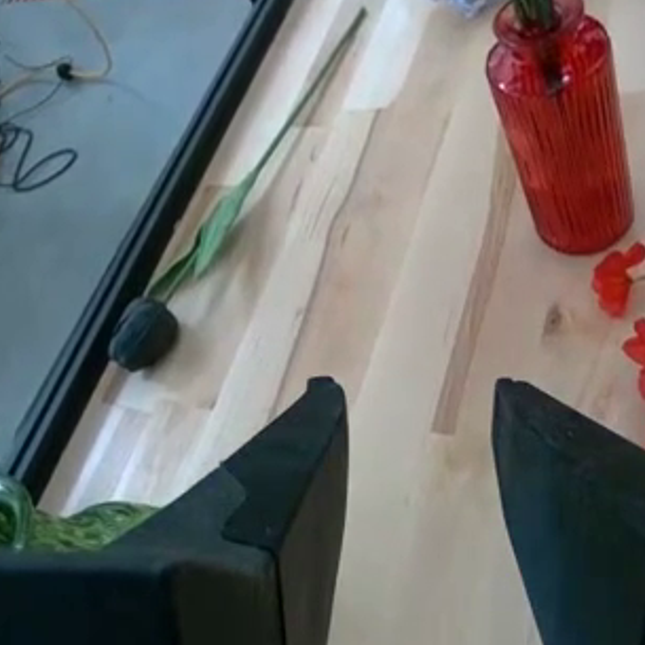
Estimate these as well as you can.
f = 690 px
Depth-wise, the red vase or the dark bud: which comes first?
red vase
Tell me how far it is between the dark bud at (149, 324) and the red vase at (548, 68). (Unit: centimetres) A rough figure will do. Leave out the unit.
27
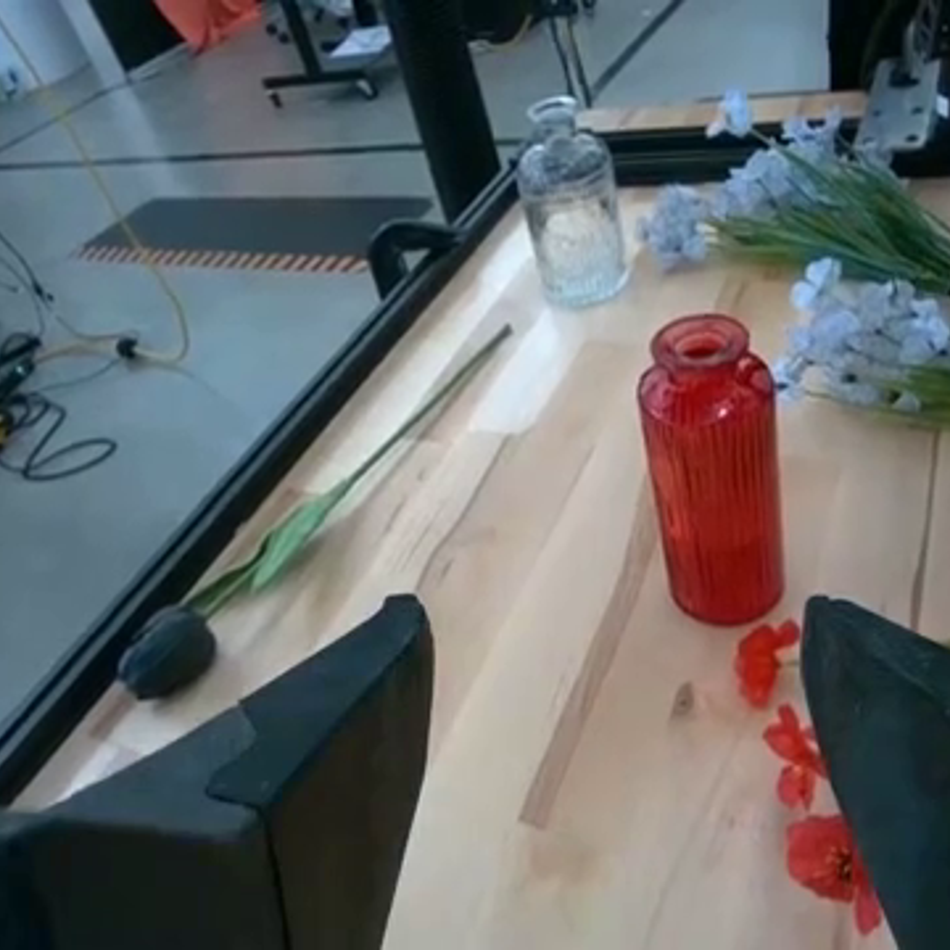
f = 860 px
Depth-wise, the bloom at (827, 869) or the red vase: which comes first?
bloom
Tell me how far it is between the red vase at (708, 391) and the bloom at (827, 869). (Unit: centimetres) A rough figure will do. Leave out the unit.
16
